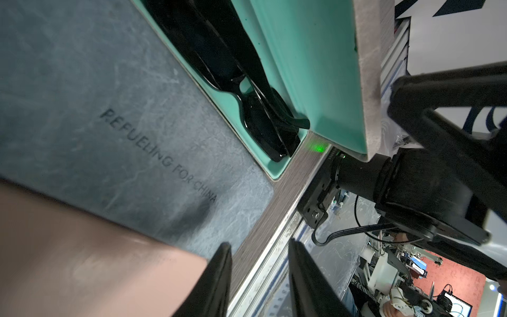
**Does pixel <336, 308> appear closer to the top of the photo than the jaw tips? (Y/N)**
N

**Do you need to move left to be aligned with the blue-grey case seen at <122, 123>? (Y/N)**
Y

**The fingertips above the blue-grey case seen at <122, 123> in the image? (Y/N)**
N

